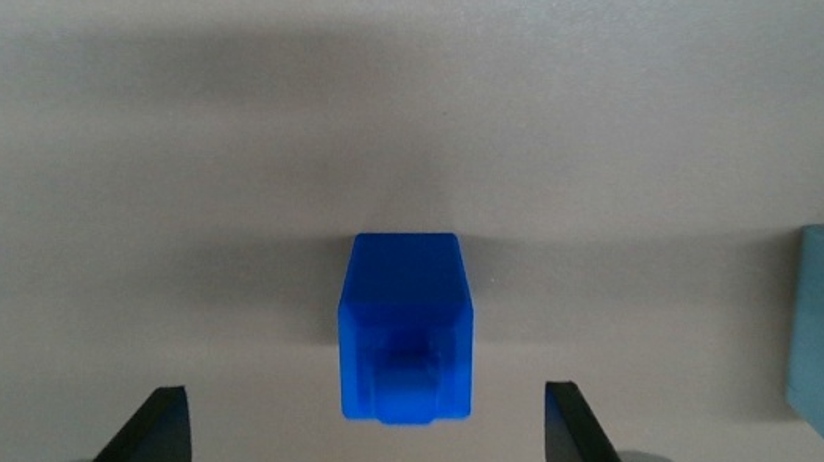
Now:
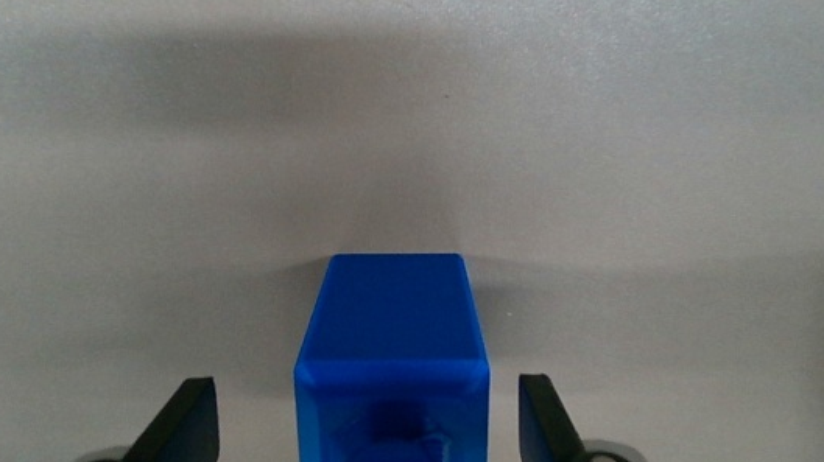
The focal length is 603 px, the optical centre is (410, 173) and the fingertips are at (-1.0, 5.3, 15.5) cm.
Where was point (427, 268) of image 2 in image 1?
[429, 242]
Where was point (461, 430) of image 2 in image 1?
[453, 352]
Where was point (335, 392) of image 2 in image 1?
[367, 322]
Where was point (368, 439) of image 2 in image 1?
[390, 355]
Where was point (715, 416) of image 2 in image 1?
[649, 361]
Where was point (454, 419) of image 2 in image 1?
[447, 342]
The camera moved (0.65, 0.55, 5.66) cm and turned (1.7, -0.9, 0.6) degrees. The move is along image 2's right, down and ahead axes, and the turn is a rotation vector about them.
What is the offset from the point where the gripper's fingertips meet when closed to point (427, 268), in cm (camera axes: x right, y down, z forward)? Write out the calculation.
Same point in image 1: (429, 242)
Lens distortion: small
Without the rotation = (429, 242) rotated by (-1.7, 0.9, -0.6) degrees = (439, 260)
Disparity in x = 439 - 427 = 12 px
Pixels from centre = 439 - 410 = 29 px
Depth = (focal length * move right - pixels from centre * move ahead) / disparity = (603 * 0.65 - 29 * 5.66) / 12 = (391.95 - 164.14) / 12 = 227.81 / 12 = 19.0 cm
Right of the camera = (x - centre x) * depth / focal length = (427 - 410) * 19.0 / 603 = 0.5 cm
Down from the camera = (y - centre y) * depth / focal length = (268 - 173) * 19.0 / 603 = 3.0 cm
Offset = (right, down, depth) - fingertips = (0.5, 3.0, 19.0) - (-1.0, 5.3, 15.5) = (1.5, -2.3, 3.5) cm
Between the fingers? no
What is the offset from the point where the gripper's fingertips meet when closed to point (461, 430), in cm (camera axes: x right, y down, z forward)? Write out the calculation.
Same point in image 1: (453, 352)
Lens distortion: small
Without the rotation = (453, 352) rotated by (-1.7, 0.9, -0.6) degrees = (465, 371)
Disparity in y = 371 - 430 = -59 px
Pixels from centre = 371 - 173 = 198 px
Depth = (focal length * move down - pixels from centre * move ahead) / disparity = (603 * 0.55 - 198 * 5.66) / (-59) = (331.65 - 1120.68) / (-59) = -789.03 / (-59) = 13.4 cm
Right of the camera = (x - centre x) * depth / focal length = (461 - 410) * 13.4 / 603 = 1.1 cm
Down from the camera = (y - centre y) * depth / focal length = (430 - 173) * 13.4 / 603 = 5.7 cm
Offset = (right, down, depth) - fingertips = (1.1, 5.7, 13.4) - (-1.0, 5.3, 15.5) = (2.1, 0.4, -2.1) cm
Between the fingers? maybe
